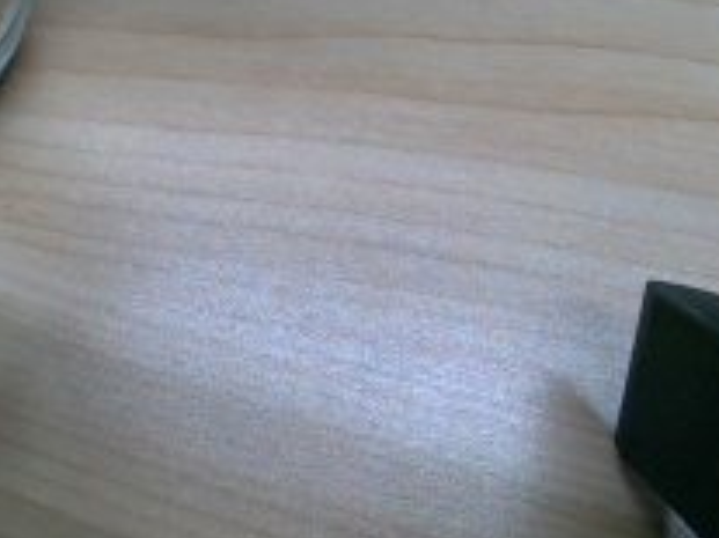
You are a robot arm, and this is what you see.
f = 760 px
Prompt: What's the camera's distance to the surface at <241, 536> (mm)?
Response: 120 millimetres

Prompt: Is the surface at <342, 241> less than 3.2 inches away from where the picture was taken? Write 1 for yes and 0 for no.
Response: 0

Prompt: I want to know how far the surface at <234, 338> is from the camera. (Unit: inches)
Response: 5.3 inches

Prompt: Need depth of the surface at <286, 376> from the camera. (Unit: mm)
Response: 133 millimetres

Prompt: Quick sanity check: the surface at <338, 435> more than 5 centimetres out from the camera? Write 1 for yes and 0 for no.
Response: 1

